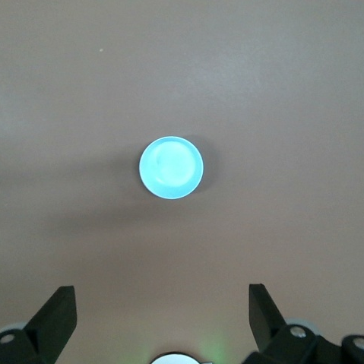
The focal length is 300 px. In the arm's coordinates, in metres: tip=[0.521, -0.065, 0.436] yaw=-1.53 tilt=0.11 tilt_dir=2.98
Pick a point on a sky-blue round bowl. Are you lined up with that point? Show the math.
Sky-blue round bowl: at (172, 166)
Where the gripper would land: (179, 165)
Offset right in the picture: about -0.014 m
Offset up in the picture: about -0.003 m
Picture right, in the arm's axes = (cos(yaw), sin(yaw)) = (cos(-1.53), sin(-1.53)) = (0.041, -0.999)
Picture up, in the arm's axes = (-sin(yaw), cos(yaw)) = (0.999, 0.041)
Move = offset right * picture right + offset up * picture up = -0.014 * (0.041, -0.999) + (-0.003) * (0.999, 0.041) = (-0.004, 0.014) m
Target = tip + move = (0.521, -0.065) + (-0.004, 0.014) = (0.517, -0.051) m
Distance to move = sqrt((-0.004)^2 + 0.014^2) = 0.015 m
Lined up (within 0.02 m)? 0.015 < 0.02, so yes
